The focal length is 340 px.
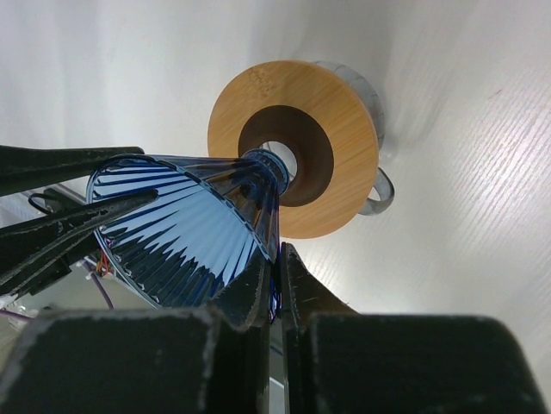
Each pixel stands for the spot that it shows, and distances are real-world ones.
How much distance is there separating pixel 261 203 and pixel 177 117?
0.278m

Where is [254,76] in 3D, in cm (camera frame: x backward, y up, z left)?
(-20.8, 8.2, 1.6)

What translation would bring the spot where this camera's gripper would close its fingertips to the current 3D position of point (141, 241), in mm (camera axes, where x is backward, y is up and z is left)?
(-17, 1, 67)

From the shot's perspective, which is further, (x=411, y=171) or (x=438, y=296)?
(x=438, y=296)

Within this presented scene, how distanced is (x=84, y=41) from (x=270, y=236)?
40.5 centimetres

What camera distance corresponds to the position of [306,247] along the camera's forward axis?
14.86 inches

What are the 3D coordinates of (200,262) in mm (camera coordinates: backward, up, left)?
(-179, -28, 42)

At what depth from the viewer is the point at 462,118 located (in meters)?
0.260

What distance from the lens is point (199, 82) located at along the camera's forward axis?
0.349 metres

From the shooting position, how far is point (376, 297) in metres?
0.366

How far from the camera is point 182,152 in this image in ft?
1.307

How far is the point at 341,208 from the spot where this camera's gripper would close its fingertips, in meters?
0.084

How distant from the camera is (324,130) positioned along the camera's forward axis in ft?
0.668

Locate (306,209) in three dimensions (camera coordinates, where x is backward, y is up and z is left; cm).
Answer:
(-23.1, 0.0, -1.9)

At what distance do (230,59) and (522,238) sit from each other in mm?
305

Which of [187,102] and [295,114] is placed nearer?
[295,114]

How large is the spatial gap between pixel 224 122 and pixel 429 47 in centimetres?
16.4

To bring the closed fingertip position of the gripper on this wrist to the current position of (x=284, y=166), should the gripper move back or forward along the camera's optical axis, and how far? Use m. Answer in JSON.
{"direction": "forward", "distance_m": 0.056}

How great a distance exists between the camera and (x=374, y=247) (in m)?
0.341

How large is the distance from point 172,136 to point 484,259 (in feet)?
1.144

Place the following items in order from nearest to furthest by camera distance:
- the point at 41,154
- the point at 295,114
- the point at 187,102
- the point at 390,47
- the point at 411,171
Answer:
the point at 41,154 → the point at 295,114 → the point at 390,47 → the point at 411,171 → the point at 187,102

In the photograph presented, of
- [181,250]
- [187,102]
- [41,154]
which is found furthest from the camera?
[187,102]

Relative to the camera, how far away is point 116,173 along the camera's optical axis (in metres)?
0.138

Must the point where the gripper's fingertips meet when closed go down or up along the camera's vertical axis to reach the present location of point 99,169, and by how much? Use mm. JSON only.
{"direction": "up", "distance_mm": 32}

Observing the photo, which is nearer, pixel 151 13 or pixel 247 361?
pixel 247 361

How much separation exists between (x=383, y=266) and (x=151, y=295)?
251mm

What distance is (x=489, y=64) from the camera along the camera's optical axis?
239 mm
